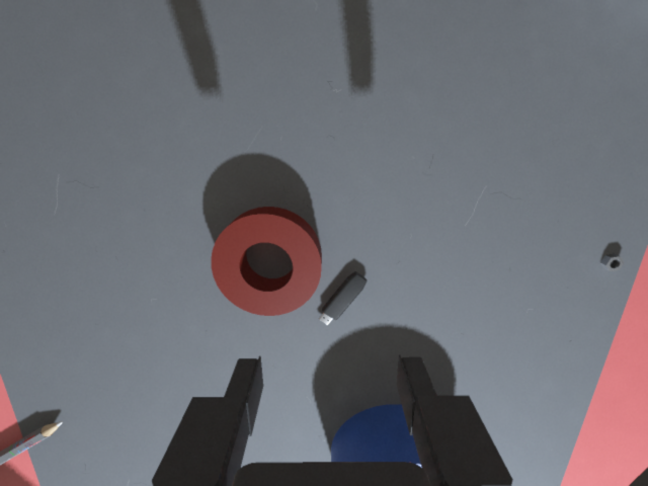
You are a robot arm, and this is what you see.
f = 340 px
Q: Ranking the spot at pixel x=28, y=395 and the spot at pixel x=520, y=138 by distance from the camera, which comes out farther?
A: My answer is the spot at pixel x=28, y=395.
Q: Tell me whether the plug at x=342, y=298 is closer to the camera than the spot at pixel x=70, y=412. Return a boolean.
A: True
Q: I need the depth offset of the spot at pixel x=562, y=387 relative to the spot at pixel x=77, y=130, please.
A: 0.057 meters more distance.
